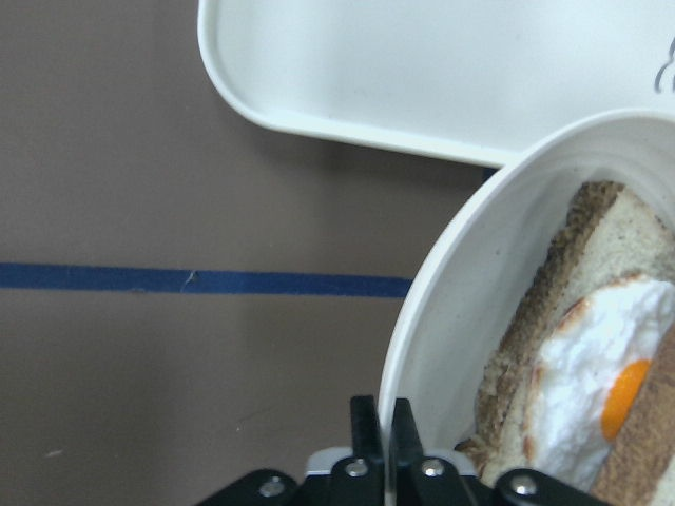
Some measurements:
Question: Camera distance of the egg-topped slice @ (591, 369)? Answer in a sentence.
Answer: From the lens, the egg-topped slice @ (591, 369) is about 0.161 m away.

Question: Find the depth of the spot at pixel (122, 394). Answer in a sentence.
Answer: The spot at pixel (122, 394) appears at a camera distance of 0.206 m.

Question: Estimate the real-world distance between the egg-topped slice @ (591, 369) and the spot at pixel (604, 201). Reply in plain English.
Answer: Straight-line distance, the egg-topped slice @ (591, 369) to the spot at pixel (604, 201): 0.058 m.

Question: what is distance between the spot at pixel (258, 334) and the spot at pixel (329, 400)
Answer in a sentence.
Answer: The Euclidean distance from the spot at pixel (258, 334) to the spot at pixel (329, 400) measures 0.049 m.

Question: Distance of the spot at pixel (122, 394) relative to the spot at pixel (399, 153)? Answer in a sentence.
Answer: The direct distance between the spot at pixel (399, 153) and the spot at pixel (122, 394) works out to 0.160 m.

